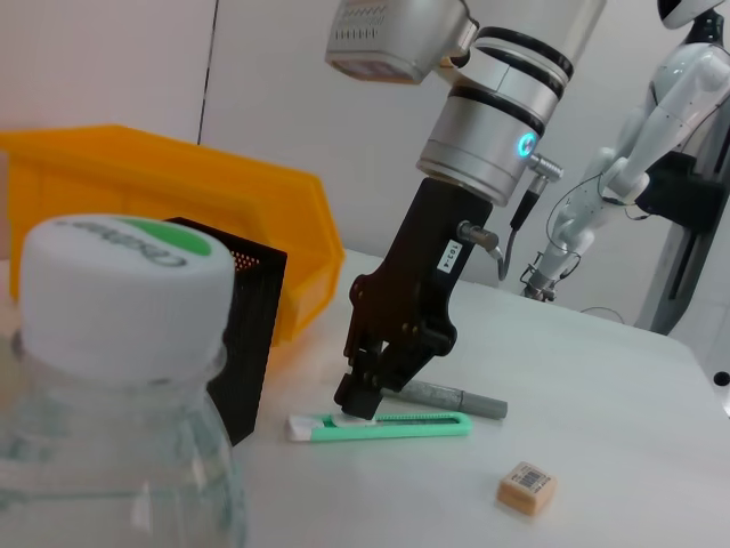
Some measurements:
Operator: What distance separates the eraser near <527, 488> from the camera?
Robot: 379mm
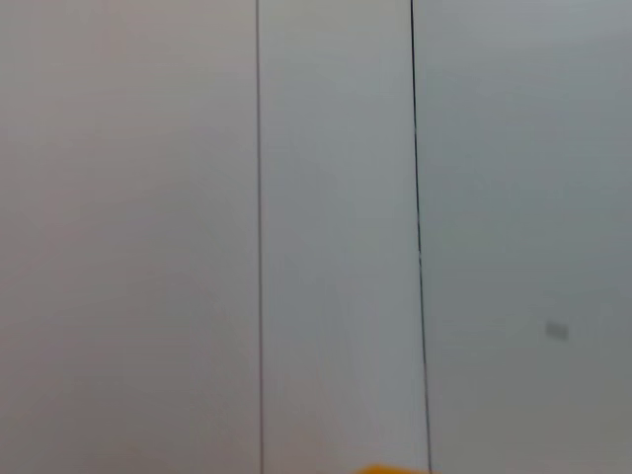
Operator: What distance separates pixel <429, 395> from the camera?
Robot: 914mm
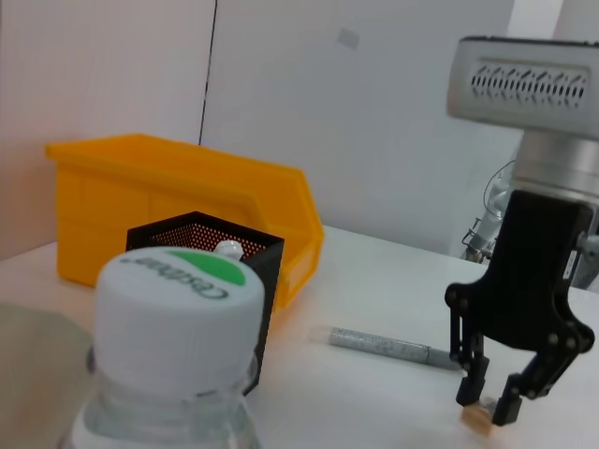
Operator: What distance separates pixel <197, 71> from the camera?
Robot: 784mm
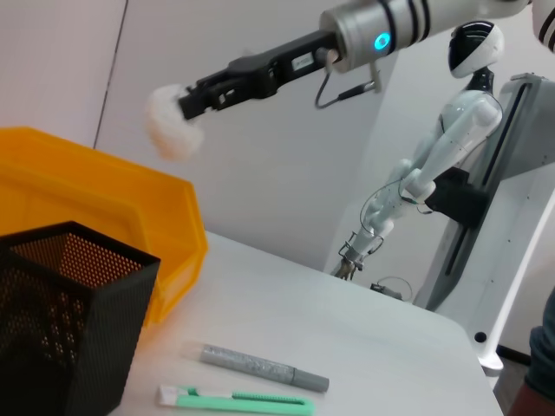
Operator: What distance separates pixel <444, 365> from the camera?
Robot: 591mm
